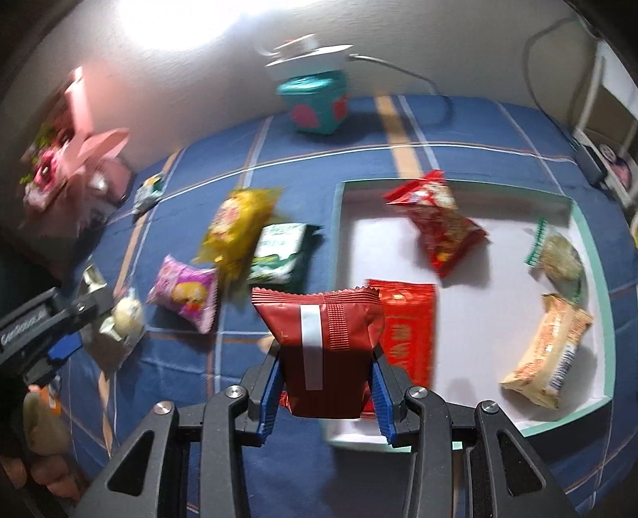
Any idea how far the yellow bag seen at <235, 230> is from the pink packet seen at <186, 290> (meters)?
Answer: 0.078m
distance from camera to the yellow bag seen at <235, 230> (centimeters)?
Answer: 23.4cm
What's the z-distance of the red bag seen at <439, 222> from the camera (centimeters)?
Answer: 18.6cm
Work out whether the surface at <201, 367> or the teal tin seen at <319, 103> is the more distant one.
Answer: the teal tin seen at <319, 103>
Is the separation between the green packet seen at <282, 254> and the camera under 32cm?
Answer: yes
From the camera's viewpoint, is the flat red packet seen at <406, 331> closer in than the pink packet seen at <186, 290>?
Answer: yes
